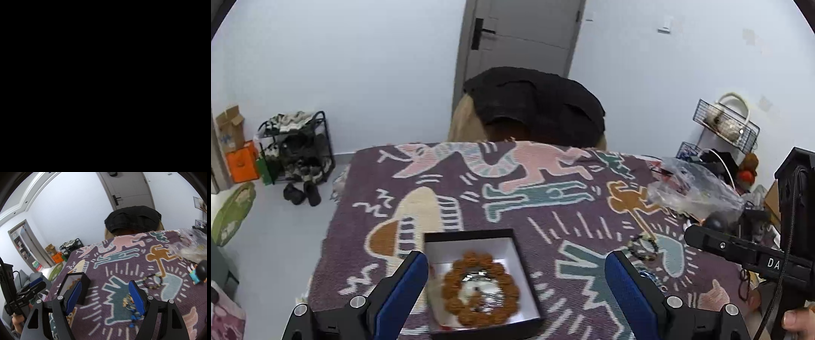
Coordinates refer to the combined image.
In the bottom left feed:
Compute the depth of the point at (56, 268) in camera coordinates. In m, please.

2.208 metres

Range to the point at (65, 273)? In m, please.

0.440 metres

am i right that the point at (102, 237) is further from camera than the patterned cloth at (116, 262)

Yes

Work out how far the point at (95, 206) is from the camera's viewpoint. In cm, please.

134.9 centimetres

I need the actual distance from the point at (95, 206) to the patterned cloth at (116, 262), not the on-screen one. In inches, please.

59.8 inches

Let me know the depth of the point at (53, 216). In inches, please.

59.7 inches

